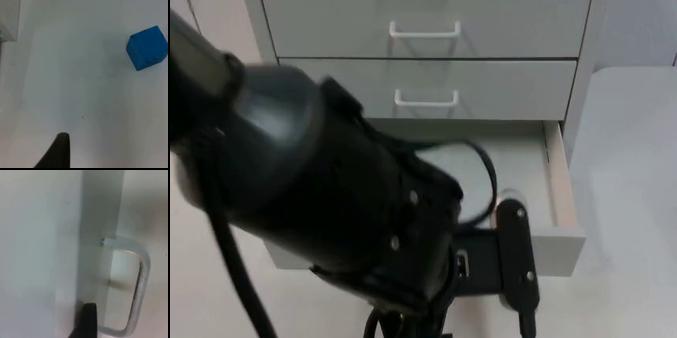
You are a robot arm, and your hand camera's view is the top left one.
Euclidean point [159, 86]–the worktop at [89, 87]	12 cm
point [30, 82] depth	40 cm
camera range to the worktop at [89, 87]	39 cm
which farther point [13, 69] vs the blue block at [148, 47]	point [13, 69]
